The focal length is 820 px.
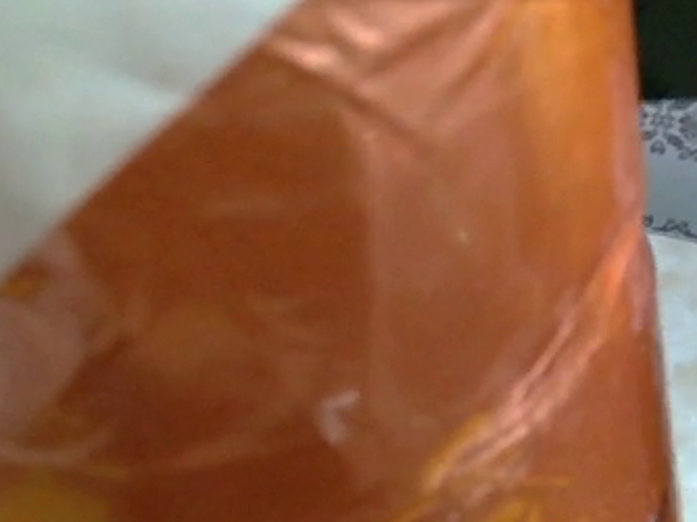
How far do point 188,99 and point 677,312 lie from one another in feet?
2.131

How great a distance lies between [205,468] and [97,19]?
0.082 feet

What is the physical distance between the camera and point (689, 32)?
12.7cm

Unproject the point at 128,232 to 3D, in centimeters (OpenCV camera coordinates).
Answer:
(-1.2, -0.1, 4.4)

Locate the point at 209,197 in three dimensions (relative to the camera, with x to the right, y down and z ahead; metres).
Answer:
(-0.007, -0.003, 0.044)

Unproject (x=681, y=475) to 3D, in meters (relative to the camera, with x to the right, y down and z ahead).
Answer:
(0.211, 0.136, 0.506)

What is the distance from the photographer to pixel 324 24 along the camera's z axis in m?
0.045

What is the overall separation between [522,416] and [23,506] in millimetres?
31

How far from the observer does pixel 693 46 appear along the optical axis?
0.421 ft

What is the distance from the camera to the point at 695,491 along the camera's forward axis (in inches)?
19.48

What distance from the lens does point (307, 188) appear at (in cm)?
4.5

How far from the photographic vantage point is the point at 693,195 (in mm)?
764

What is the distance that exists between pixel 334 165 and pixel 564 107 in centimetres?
1.7

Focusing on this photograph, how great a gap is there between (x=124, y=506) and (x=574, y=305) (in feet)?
0.101

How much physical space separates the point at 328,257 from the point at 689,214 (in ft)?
2.632

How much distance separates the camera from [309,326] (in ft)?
0.152

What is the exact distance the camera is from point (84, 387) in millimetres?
46

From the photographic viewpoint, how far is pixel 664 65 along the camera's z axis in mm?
133
